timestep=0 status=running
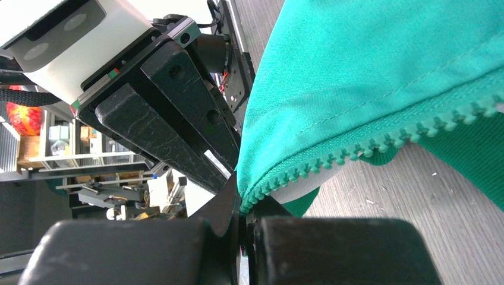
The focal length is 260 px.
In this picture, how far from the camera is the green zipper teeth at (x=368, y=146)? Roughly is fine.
~3 in.
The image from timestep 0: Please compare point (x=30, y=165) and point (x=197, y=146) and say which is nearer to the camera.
Point (x=197, y=146).
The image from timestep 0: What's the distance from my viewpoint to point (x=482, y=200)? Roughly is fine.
~6 in.
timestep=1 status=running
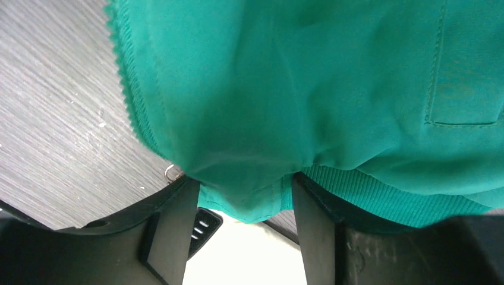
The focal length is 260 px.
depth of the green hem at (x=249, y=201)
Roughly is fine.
~6 in.
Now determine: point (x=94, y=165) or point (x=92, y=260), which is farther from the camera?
Point (x=94, y=165).
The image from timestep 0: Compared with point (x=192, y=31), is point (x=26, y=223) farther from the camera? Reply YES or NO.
YES.
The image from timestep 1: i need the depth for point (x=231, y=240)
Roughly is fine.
~7 in.
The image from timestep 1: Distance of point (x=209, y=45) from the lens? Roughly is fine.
~4 in.
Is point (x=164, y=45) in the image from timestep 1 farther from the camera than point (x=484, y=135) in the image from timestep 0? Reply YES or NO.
NO.
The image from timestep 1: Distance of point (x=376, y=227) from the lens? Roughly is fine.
~3 in.
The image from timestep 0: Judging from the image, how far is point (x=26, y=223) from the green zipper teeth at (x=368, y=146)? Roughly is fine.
~168 in.
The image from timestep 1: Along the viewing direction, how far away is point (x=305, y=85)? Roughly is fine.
~5 in.
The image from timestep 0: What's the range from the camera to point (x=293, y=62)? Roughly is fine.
~4 in.
